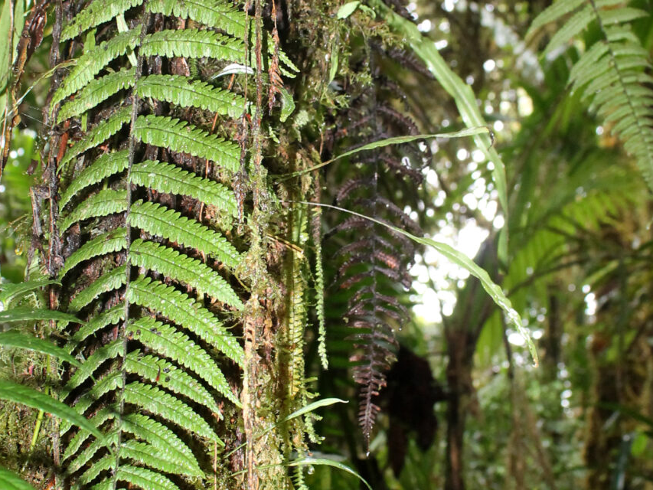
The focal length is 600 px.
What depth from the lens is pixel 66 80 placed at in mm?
665

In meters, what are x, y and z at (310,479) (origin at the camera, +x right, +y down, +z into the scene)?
(-0.04, 0.51, 1.29)

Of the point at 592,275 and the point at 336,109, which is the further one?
the point at 592,275

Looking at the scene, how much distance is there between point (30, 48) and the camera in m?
0.76

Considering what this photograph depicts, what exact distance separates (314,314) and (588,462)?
2599 mm

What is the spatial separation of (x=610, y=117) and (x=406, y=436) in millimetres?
890

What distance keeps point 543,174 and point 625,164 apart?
0.39 metres

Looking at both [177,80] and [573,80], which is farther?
[573,80]

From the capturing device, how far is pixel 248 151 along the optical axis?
2.05 feet

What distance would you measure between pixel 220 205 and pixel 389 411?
1.02 metres

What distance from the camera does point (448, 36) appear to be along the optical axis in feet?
9.52

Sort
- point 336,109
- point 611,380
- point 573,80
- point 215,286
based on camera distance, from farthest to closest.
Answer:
point 611,380 → point 573,80 → point 336,109 → point 215,286

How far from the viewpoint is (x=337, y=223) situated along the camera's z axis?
1440 mm

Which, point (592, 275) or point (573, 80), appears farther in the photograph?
point (592, 275)

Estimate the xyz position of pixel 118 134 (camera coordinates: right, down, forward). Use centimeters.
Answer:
(-25, -13, 71)

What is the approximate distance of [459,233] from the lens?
8.23 ft

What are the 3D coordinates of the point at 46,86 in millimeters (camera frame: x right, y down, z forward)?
(-751, -426, 1557)

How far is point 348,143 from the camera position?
115 centimetres

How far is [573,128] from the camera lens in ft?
9.05

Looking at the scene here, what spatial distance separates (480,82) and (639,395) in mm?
2140

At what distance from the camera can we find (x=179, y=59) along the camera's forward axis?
72 centimetres

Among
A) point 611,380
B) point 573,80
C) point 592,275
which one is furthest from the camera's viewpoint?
point 611,380

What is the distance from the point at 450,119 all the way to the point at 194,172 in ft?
5.36
